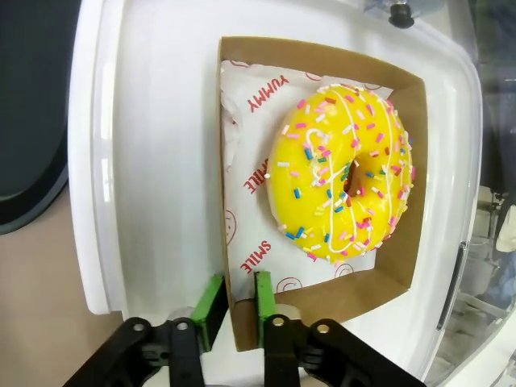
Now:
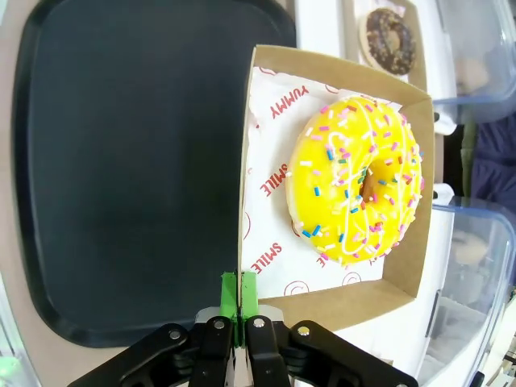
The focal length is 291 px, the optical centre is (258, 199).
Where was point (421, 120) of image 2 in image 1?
moved
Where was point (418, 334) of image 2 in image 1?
[424, 325]
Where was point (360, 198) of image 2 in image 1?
moved
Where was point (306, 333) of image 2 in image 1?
on the gripper
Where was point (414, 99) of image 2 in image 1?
moved
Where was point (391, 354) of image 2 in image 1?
hidden
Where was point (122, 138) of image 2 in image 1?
out of view
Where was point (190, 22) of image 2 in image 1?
out of view
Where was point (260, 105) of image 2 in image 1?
moved
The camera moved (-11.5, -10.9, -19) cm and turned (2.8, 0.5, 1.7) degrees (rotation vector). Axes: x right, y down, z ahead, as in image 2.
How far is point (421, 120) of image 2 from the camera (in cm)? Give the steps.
Same point in image 1: it moved, so can't triangulate
Depth by eye ≈ 16.0 cm
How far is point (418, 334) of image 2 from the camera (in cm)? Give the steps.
Same point in image 1: (424, 325)
Lens distortion: too large to triangulate
Depth by eye ≈ 44.1 cm
